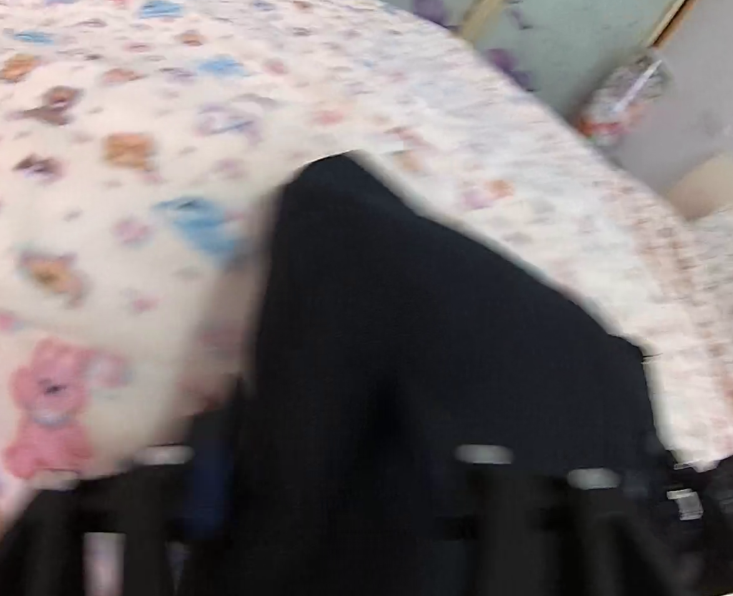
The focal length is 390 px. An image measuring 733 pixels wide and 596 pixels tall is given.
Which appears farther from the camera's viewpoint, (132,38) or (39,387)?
(132,38)

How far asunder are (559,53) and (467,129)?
1724 mm

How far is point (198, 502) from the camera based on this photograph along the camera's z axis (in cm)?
6.5

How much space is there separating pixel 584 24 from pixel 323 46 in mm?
1877

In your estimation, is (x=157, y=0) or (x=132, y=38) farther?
(x=157, y=0)

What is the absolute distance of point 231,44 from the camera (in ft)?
0.918

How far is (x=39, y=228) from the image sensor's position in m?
0.112

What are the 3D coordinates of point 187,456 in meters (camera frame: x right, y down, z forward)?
(-0.040, 0.037, 0.076)

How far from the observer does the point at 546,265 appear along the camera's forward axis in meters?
0.329

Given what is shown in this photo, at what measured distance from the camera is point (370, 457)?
0.104 m

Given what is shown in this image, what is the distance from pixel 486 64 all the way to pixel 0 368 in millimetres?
1112

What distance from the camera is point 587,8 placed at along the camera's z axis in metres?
1.282

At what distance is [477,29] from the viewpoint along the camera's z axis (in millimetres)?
1506

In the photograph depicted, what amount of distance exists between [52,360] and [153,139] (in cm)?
13.5

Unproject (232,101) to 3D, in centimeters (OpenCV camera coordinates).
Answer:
(-8.9, -13.5, 22.7)

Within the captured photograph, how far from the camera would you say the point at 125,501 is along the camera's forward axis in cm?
5.7

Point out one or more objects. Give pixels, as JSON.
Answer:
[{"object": "black pants", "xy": [418, 355]}]

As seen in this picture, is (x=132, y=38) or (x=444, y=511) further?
(x=132, y=38)
